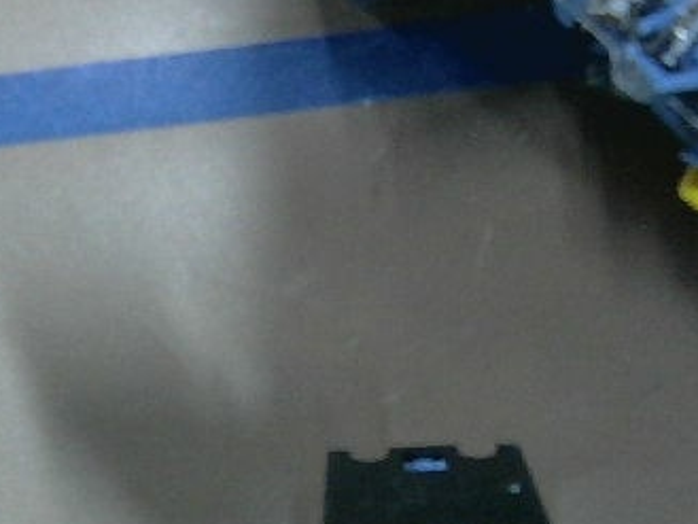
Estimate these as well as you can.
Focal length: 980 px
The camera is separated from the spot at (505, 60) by 14.7 cm.
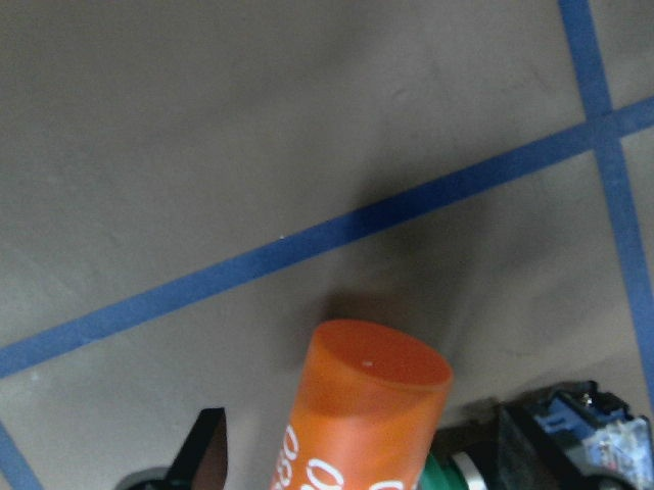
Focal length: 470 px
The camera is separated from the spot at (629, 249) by 17.3 cm.
